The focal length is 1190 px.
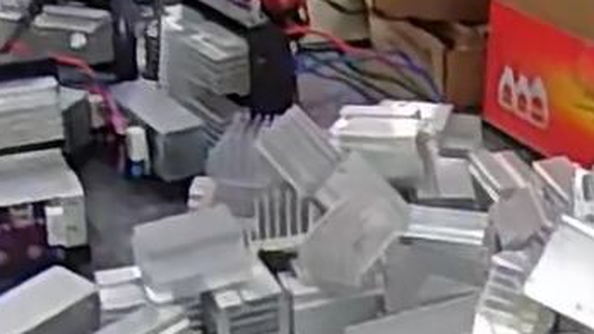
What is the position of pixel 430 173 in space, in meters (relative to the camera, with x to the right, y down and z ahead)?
(0.089, 0.005, 0.793)

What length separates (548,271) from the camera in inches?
20.20

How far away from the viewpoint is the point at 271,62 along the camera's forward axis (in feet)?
2.93

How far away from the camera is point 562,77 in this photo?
33.22 inches

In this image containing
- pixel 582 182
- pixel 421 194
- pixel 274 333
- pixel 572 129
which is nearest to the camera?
pixel 582 182

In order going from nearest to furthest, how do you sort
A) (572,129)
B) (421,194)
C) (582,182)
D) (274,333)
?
(582,182) < (274,333) < (421,194) < (572,129)

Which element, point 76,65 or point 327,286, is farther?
point 76,65

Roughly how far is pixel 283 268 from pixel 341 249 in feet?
0.12

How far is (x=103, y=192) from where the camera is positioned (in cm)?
85.9

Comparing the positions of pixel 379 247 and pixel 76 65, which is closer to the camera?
pixel 379 247

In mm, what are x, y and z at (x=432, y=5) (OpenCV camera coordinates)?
(113, -134, 983)

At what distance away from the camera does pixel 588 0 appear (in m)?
0.82

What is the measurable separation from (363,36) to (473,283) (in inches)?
16.37

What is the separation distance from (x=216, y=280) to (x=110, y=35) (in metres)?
0.29

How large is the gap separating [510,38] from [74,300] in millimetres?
399

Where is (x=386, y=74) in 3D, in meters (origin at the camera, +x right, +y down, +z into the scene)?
(0.071, -0.074, 0.943)

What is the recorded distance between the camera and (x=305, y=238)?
686mm

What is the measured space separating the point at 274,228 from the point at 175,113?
18.4 centimetres

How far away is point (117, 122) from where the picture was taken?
2.797 feet

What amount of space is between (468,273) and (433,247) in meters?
0.03

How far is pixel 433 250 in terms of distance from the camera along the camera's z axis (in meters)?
0.70

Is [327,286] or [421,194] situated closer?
[327,286]

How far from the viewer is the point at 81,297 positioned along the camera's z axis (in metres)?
0.67
